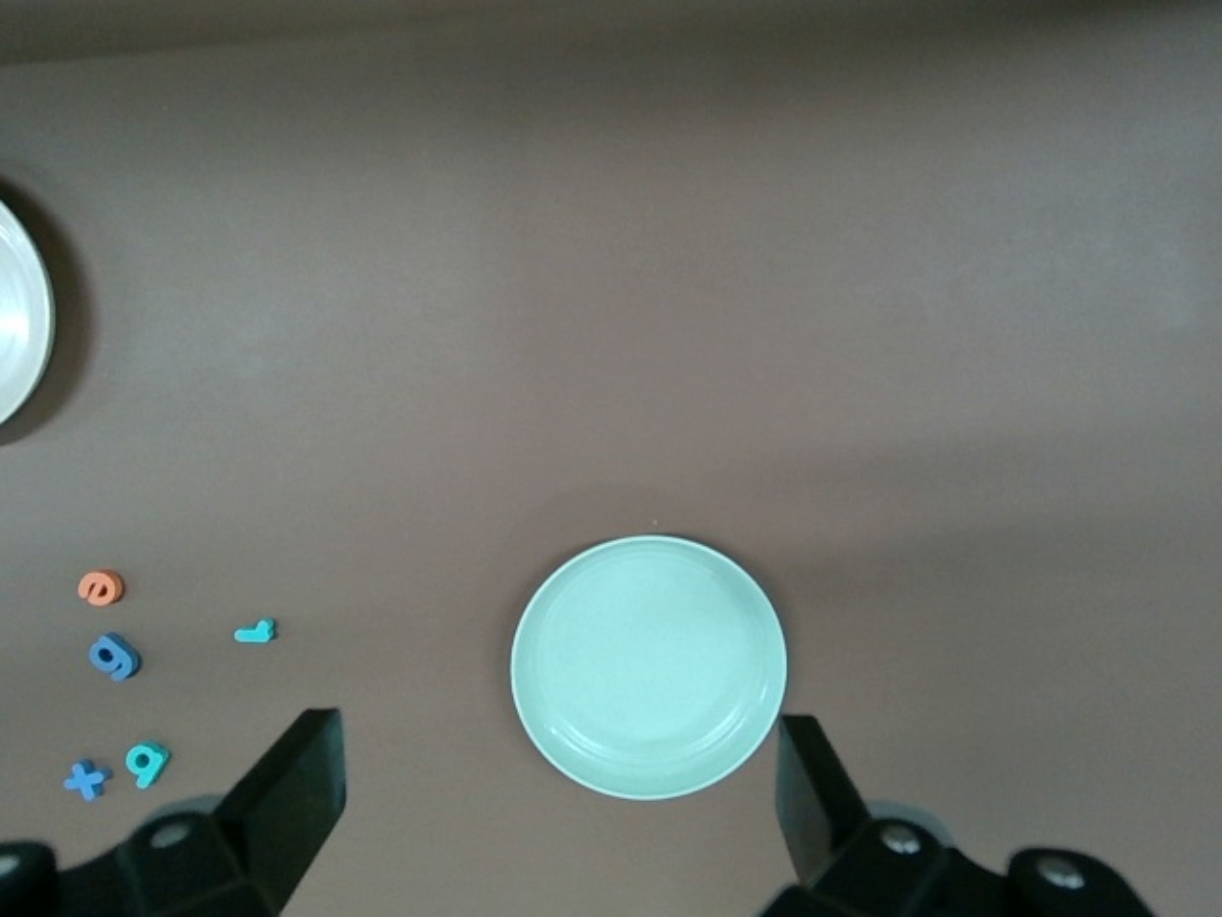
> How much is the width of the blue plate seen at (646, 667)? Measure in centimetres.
About 19.7 centimetres.
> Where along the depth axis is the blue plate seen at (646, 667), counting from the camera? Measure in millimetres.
About 549 millimetres.
